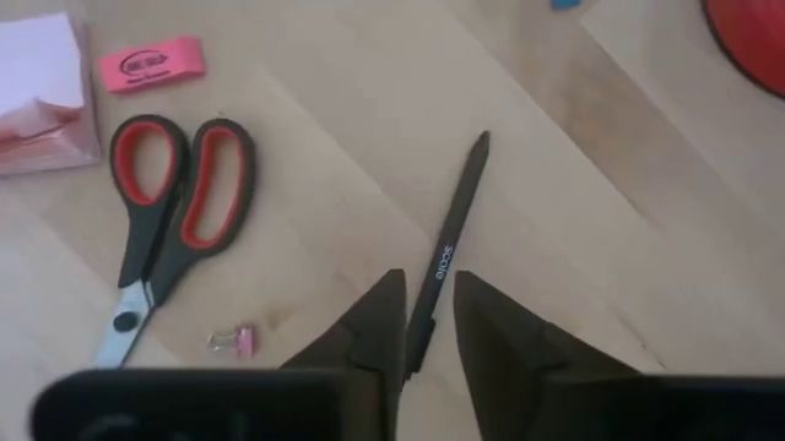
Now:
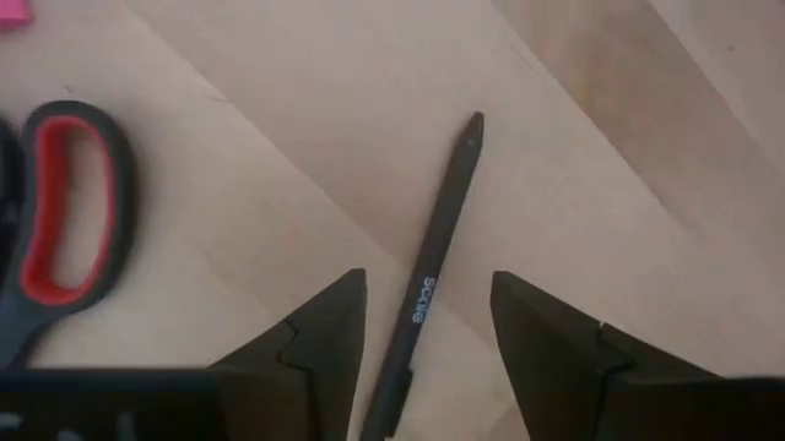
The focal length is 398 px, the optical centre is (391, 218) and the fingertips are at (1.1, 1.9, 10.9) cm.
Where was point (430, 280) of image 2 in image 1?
[449, 248]
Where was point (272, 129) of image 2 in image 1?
[345, 141]
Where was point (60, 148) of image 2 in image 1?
[212, 149]
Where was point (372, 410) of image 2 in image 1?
[404, 346]
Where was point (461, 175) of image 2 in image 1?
[473, 174]
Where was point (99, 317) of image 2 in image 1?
[220, 264]
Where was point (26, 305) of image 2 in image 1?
[179, 248]
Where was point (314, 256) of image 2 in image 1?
[367, 229]
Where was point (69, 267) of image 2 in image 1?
[205, 227]
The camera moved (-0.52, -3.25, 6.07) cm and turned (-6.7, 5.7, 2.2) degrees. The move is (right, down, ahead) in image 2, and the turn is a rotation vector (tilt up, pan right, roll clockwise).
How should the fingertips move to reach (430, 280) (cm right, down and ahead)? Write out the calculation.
Same point in image 1: (449, 248)
Lens distortion: small
With the camera's turn undone = (449, 248) rotated by (6.7, -5.7, -2.2) degrees = (409, 200)
Disparity in y = 200 - 280 = -80 px
Pixels from centre = 200 - 218 = -18 px
Depth = (focal length · move down - pixels from centre · move ahead) / disparity = (398 · (-3.25) - (-18) · 6.07) / (-80) = (-1293.5 - (-109.26)) / (-80) = -1184.24 / (-80) = 14.8 cm
Right of the camera = (x - centre x) · depth / focal length = (430 - 391) · 14.8 / 398 = 1.5 cm
Down from the camera = (y - centre y) · depth / focal length = (280 - 218) · 14.8 / 398 = 2.3 cm
From the fingertips = (right, down, depth) - fingertips = (1.5, 2.3, 14.8) - (1.1, 1.9, 10.9) = (0.4, 0.4, 3.9) cm
Between the fingers? no
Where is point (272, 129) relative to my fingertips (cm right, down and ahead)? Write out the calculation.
Same point in image 1: (345, 141)
Lens distortion: small
With the camera's turn undone = (345, 141) rotated by (6.7, -5.7, -2.2) degrees = (298, 92)
Disparity in y = 92 - 129 = -37 px
Pixels from centre = 92 - 218 = -126 px
Depth = (focal length · move down - pixels from centre · move ahead) / disparity = (398 · (-3.25) - (-126) · 6.07) / (-37) = (-1293.5 - (-764.82)) / (-37) = -528.68 / (-37) = 14.3 cm
Right of the camera = (x - centre x) · depth / focal length = (272 - 391) · 14.3 / 398 = -4.3 cm
Down from the camera = (y - centre y) · depth / focal length = (129 - 218) · 14.3 / 398 = -3.2 cm
From the fingertips = (right, down, depth) - fingertips = (-4.3, -3.2, 14.3) - (1.1, 1.9, 10.9) = (-5.4, -5.1, 3.4) cm
Between the fingers? no
